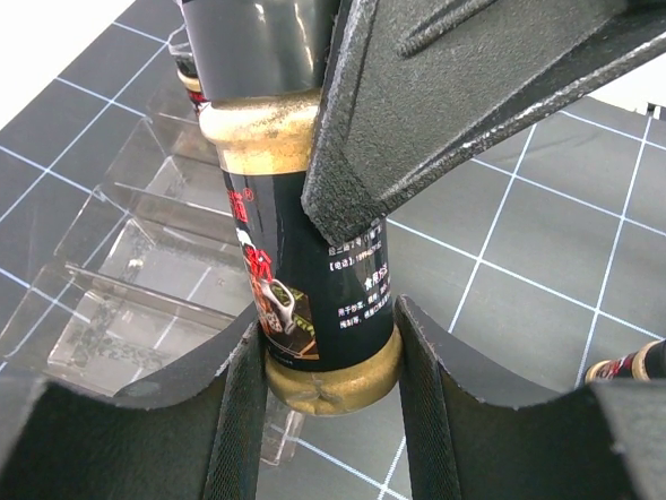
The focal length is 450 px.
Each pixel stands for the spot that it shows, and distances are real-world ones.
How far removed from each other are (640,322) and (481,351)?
14.3 centimetres

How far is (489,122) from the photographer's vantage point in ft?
0.267

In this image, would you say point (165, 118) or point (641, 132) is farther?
point (641, 132)

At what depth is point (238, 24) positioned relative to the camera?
0.079 m

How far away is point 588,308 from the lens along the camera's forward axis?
1.244 feet

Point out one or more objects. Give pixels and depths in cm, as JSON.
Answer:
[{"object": "small dark bottle", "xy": [309, 263], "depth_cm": 9.8}]

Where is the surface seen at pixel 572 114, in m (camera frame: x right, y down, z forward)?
(0.260, -0.147, 0.473)

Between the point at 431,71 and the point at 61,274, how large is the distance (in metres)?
0.429

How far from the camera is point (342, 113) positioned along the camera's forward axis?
0.076m

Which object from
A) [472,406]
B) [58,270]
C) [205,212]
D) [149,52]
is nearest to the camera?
[472,406]

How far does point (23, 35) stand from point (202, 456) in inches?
23.27

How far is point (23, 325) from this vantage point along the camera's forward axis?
39.0cm

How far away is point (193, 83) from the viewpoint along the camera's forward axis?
1.316 ft

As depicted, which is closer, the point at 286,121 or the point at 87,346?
the point at 286,121

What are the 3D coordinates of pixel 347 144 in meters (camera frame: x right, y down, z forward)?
(0.003, -0.019, 0.078)

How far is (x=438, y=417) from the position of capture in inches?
3.34

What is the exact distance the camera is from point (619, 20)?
0.079 m

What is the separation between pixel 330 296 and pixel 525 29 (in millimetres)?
65
